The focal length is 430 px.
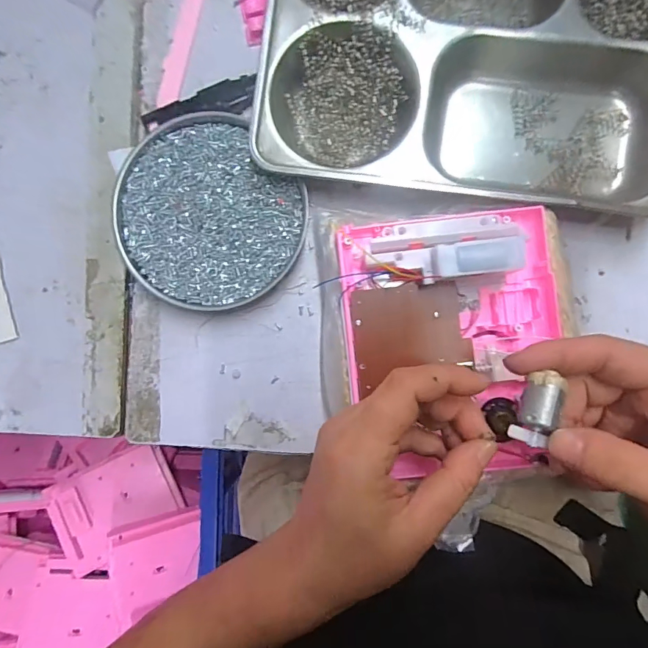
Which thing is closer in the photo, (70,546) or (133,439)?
(133,439)

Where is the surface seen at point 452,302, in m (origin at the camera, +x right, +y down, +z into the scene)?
(0.083, -0.014, 0.277)

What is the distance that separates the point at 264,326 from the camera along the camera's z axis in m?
0.326

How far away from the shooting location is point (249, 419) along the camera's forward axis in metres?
0.324

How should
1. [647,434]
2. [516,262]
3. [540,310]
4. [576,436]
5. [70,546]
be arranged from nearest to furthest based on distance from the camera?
[576,436]
[647,434]
[516,262]
[540,310]
[70,546]

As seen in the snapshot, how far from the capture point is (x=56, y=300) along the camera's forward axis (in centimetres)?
32.5

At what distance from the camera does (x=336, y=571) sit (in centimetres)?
20.0

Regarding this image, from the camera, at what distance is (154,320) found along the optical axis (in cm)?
33.2

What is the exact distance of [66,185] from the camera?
1.070 ft

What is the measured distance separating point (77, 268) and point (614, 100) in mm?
404

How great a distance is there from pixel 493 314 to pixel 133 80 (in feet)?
1.030

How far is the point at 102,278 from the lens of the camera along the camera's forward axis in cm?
32.3

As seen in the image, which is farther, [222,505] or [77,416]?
[222,505]

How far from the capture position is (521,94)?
312 millimetres

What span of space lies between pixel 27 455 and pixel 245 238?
696 millimetres

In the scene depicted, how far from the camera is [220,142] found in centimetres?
30.9

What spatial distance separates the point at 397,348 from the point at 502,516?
0.655 ft

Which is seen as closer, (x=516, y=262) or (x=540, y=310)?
(x=516, y=262)

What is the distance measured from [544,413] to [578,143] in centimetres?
21.8

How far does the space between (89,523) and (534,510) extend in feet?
1.853

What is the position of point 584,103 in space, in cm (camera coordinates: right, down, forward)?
(18.4, -15.6, 30.5)

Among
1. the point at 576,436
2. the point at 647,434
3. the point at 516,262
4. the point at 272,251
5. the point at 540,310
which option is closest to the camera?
the point at 576,436

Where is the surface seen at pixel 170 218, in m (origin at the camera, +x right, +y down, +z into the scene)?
(-0.111, -0.076, 0.312)
